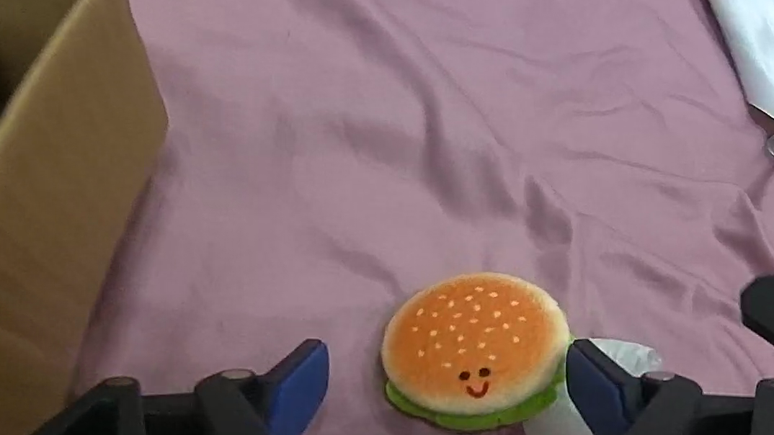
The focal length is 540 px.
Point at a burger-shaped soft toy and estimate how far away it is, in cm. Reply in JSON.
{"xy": [473, 353], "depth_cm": 15.0}
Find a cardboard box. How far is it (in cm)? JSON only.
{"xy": [60, 171], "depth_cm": 10.0}
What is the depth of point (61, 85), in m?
0.09
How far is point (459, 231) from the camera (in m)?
0.20
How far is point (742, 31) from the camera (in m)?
0.32
